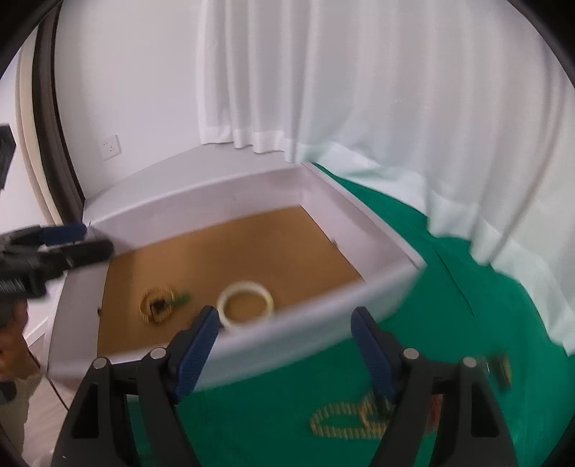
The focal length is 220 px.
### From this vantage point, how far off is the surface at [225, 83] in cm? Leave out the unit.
67.5

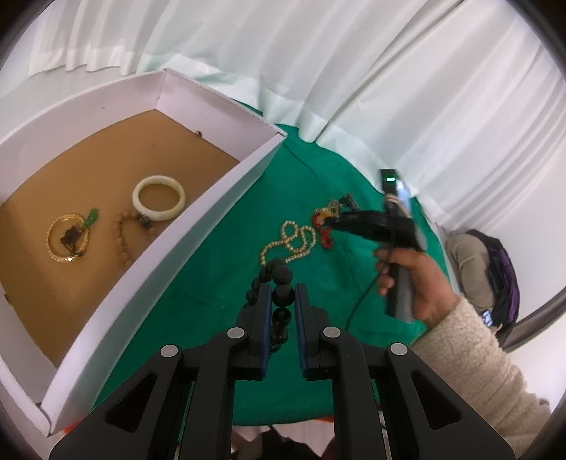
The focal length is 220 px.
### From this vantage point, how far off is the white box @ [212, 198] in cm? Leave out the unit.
19.1

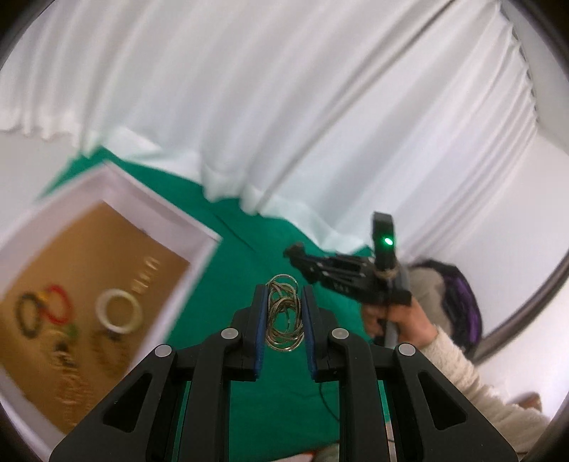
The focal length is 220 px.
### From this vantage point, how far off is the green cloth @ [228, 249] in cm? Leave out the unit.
51.1

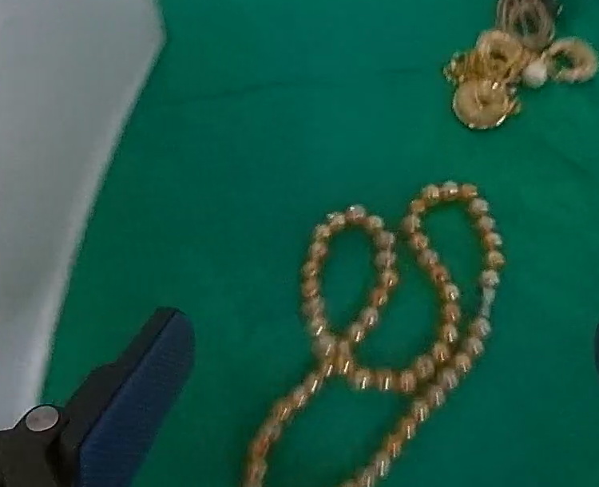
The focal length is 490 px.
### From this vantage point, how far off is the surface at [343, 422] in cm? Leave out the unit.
13.9

